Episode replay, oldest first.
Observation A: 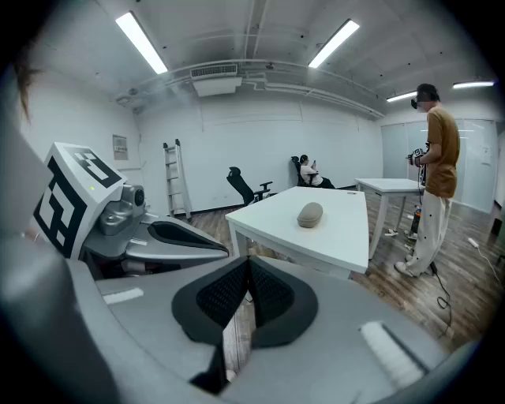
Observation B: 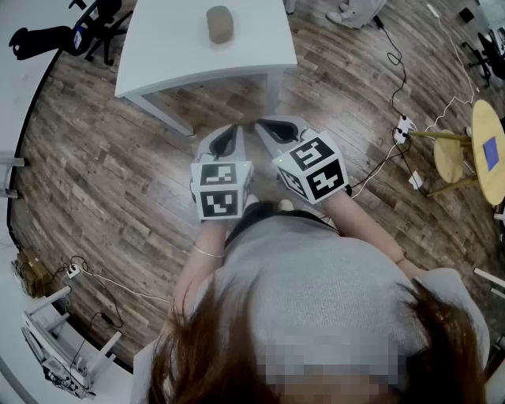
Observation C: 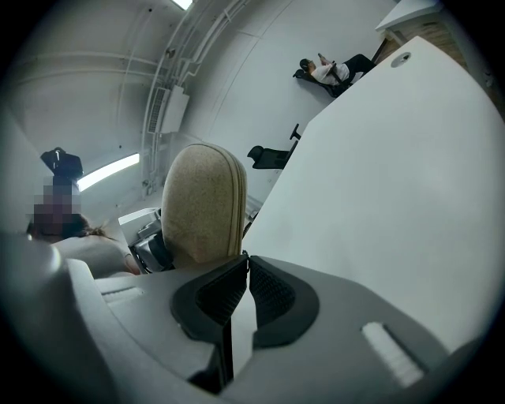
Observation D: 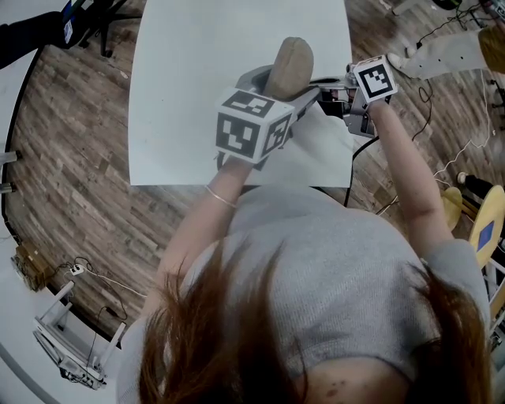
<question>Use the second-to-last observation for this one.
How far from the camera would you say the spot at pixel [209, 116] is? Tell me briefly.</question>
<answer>Roughly 2.19 m.</answer>
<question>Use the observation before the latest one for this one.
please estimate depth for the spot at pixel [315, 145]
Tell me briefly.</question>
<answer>Somewhere near 0.34 m.</answer>
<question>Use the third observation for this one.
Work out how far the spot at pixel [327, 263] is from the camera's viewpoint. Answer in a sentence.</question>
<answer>The camera is 0.13 m from the spot at pixel [327, 263].</answer>
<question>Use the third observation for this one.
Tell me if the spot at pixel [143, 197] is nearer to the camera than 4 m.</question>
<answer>yes</answer>
